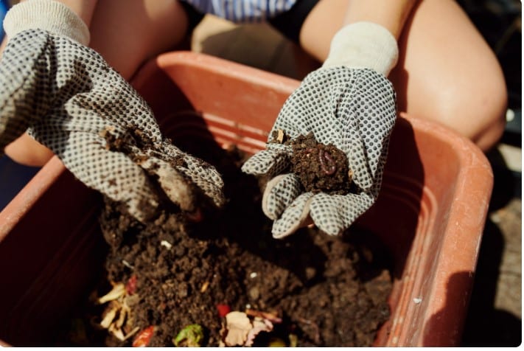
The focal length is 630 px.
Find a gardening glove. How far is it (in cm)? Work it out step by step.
Pixel: (338, 122)
Edges: (288, 234), (378, 25)
Size in pixels = √((378 − 288)² + (234 − 25)²) = 228 px
True size ≈ 21.4 cm
Depth = focal length × true size ÷ size in pixels = 630 × 21.4 ÷ 228 = 59.1 cm
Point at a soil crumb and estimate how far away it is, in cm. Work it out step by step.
Pixel: (318, 164)
Edges: (276, 130), (350, 190)
Size in pixels = √((350 − 276)² + (190 − 130)²) = 95 px
True size ≈ 8.7 cm
Depth = focal length × true size ÷ size in pixels = 630 × 8.7 ÷ 95 = 57.7 cm
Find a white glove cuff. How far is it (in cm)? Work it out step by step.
Pixel: (363, 48)
Edges: (330, 47), (398, 49)
Size in pixels = √((398 − 330)² + (49 − 47)²) = 68 px
True size ≈ 6.9 cm
Depth = focal length × true size ÷ size in pixels = 630 × 6.9 ÷ 68 = 63.9 cm
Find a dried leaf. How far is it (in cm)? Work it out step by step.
Pixel: (236, 328)
Edges: (233, 345), (239, 312)
Size in pixels = √((239 − 233)² + (345 − 312)²) = 34 px
True size ≈ 3.6 cm
Depth = focal length × true size ÷ size in pixels = 630 × 3.6 ÷ 34 = 66.7 cm
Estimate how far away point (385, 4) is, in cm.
67.0
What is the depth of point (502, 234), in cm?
87.2
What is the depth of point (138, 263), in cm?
67.5
